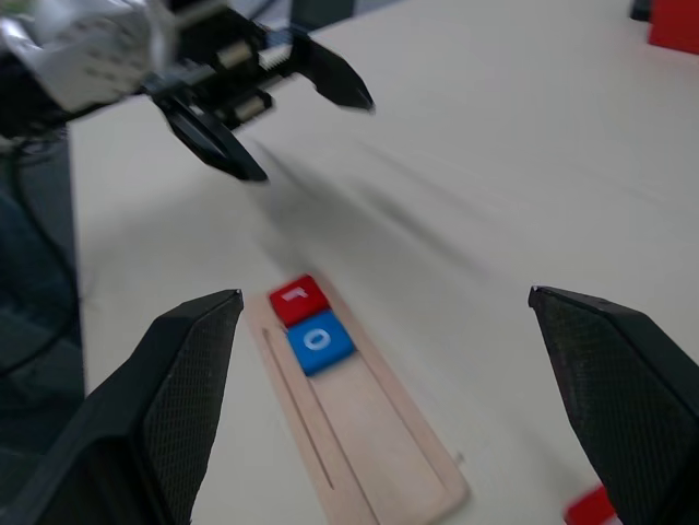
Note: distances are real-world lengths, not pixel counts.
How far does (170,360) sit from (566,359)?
76 millimetres

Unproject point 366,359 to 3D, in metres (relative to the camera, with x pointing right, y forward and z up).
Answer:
(0.012, 0.249, -0.056)

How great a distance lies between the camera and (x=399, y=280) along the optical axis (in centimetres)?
28.9

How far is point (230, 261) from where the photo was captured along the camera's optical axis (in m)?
0.331

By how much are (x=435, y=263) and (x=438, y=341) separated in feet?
0.211

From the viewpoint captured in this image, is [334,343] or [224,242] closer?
[334,343]

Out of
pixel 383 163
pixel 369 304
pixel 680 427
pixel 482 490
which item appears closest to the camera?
pixel 680 427

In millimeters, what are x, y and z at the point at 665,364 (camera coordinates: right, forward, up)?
(48, 64, -15)

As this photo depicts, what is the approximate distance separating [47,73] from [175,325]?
25.6 centimetres

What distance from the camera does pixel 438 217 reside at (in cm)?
33.0

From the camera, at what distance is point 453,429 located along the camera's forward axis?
212mm

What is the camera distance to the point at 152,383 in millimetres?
61

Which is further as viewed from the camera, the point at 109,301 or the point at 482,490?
the point at 109,301

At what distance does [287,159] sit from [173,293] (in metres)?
0.177

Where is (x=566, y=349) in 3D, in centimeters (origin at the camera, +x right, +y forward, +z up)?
(4.5, 8.8, -1.8)

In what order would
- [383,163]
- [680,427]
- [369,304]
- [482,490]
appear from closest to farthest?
[680,427] < [482,490] < [369,304] < [383,163]

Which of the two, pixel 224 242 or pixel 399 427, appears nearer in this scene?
pixel 399 427

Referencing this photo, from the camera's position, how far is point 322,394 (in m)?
0.238

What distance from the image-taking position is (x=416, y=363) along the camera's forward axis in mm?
243

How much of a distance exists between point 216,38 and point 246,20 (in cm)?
2.0

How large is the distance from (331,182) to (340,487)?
25.4 centimetres

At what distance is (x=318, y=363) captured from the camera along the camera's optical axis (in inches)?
9.62

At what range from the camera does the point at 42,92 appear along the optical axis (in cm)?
26.3
